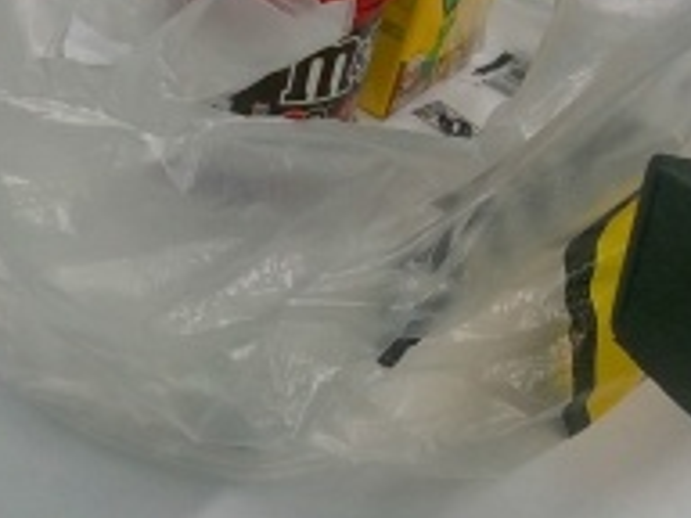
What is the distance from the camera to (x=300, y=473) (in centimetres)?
17.9

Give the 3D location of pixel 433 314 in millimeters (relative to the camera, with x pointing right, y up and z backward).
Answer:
(16, -10, -156)

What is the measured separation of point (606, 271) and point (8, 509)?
5.29 inches

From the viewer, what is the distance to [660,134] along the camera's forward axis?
0.681 ft

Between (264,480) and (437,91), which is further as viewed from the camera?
(437,91)

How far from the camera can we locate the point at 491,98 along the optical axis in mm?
304

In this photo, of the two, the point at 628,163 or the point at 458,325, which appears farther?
the point at 628,163

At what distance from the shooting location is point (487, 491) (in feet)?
0.619

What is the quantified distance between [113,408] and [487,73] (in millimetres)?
211

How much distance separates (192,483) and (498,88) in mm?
201

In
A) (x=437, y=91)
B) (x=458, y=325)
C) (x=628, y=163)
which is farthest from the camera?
(x=437, y=91)

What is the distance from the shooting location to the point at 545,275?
6.91 inches

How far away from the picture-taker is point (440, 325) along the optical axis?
0.531ft

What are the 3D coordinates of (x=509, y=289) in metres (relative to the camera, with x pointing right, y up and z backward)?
(0.033, -0.006, -0.173)

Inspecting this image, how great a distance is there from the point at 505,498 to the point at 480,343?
4.2 centimetres

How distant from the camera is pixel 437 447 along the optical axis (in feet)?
0.544

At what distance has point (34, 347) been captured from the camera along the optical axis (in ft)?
0.519
